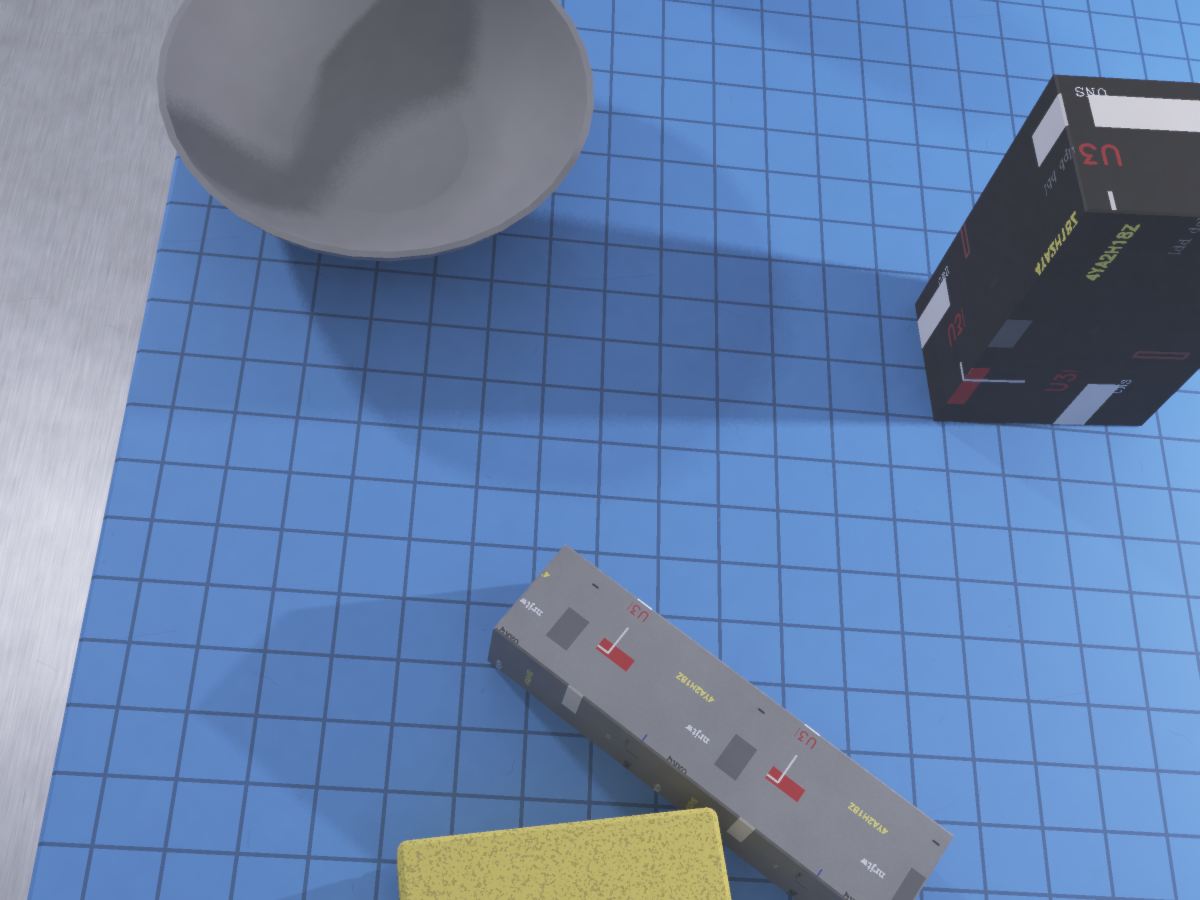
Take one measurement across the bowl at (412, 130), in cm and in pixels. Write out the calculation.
Physical size: about 17.4 cm
Endpoints: (166, 130), (588, 130)
Size in pixels = 588 - 166 = 422 px
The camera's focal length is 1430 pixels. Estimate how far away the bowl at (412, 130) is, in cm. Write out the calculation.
Depth = focal length * physical size / size in pixels = 1430 * 17.4 / 422 = 59.0 cm
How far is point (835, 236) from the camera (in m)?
0.661
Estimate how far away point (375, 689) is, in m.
0.539
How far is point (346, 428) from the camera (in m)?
0.586
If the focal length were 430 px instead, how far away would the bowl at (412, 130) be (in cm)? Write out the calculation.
Depth = focal length * physical size / size in pixels = 430 * 17.4 / 422 = 17.7 cm
